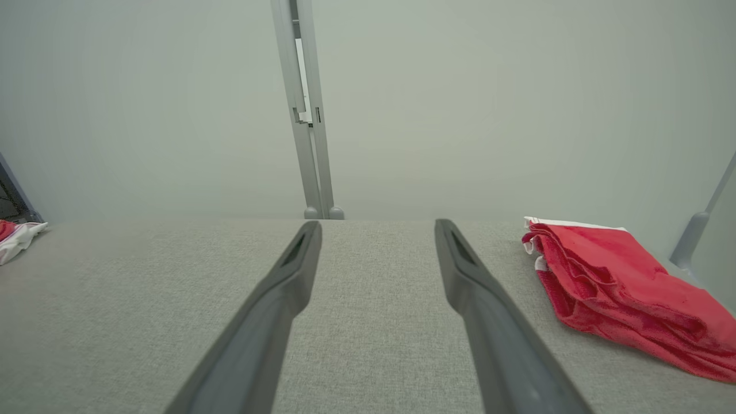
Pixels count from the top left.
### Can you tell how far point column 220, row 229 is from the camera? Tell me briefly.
Approximately 445 millimeters.

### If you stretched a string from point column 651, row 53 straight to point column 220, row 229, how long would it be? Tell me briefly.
Best guess: 868 millimeters.

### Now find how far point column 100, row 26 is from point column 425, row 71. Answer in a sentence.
The distance is about 750 millimeters.

